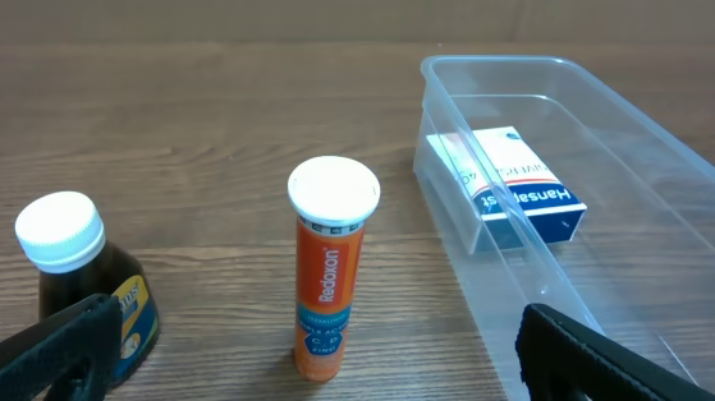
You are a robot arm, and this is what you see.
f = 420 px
[request] Which side of the bottle seen at (81,280), left or right in the camera view, faces away from the tube seen at (330,266)?
1. left
2. right
[reply] 1.
[request] If this photo were printed on thin paper, held up to a light and viewed from the back, on which side would the bottle seen at (81,280) be: right or left?
1. right
2. left
[reply] 1.
[request] Which side edge of the frame is the container seen at (624,217) farthest from: right or left?
1. right
2. left
[reply] 2.
[request] Would the part of the container seen at (624,217) be in the half of this photo touching the neighbouring image if the neighbour went on the right?
1. no
2. yes
[reply] 2.
